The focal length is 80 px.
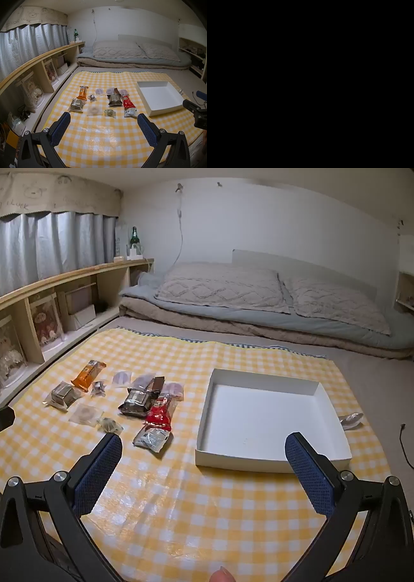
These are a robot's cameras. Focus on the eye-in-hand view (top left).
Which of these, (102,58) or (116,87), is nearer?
(116,87)

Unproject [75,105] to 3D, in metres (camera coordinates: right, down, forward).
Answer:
(-0.126, 0.072, 0.363)

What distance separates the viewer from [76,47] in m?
0.945

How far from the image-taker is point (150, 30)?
0.956 m

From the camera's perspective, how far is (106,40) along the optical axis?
1.084 meters

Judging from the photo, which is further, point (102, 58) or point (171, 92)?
point (102, 58)

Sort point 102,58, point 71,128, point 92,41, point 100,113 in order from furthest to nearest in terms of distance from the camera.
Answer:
point 92,41 → point 102,58 → point 100,113 → point 71,128

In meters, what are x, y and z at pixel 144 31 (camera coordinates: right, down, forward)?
(0.712, -1.015, 0.993)

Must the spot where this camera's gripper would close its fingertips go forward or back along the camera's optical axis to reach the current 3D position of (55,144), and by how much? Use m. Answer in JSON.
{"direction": "back", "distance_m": 0.074}

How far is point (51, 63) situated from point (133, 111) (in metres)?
0.716

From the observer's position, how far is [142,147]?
20.3 centimetres

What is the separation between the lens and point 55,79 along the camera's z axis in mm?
624

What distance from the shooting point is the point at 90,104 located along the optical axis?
0.390m

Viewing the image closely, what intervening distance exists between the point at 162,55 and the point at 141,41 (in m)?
0.453

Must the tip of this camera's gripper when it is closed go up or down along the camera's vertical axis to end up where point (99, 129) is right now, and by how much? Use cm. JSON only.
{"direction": "down", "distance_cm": 11.3}

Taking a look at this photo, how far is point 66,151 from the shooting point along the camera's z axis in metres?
0.205

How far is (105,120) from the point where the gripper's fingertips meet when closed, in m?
0.205

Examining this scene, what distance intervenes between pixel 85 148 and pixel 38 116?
344 mm

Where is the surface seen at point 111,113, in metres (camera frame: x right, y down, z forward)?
(0.034, 0.101, 0.340)

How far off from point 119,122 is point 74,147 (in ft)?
0.649

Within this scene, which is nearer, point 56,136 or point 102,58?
point 56,136

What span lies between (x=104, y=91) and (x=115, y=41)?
922 millimetres

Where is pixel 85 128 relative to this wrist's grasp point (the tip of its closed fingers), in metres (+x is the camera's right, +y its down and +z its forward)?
(-0.068, 0.113, 0.158)

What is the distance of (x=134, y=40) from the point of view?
1118mm

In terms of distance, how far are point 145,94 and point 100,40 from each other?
1159 millimetres

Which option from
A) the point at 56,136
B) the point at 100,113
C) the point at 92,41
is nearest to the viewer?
the point at 56,136

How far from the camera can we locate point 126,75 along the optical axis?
637 mm
